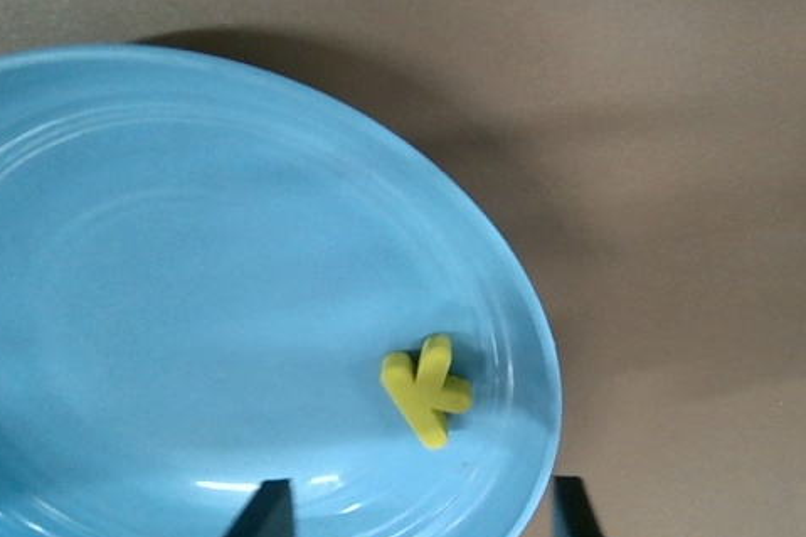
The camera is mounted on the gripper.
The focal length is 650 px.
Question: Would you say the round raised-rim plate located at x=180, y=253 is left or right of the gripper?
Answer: left

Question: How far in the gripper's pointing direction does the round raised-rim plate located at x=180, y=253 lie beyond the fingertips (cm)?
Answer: 1.8

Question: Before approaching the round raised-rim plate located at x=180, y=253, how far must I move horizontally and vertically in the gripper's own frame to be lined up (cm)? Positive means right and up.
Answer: (-6.7, 6.3)

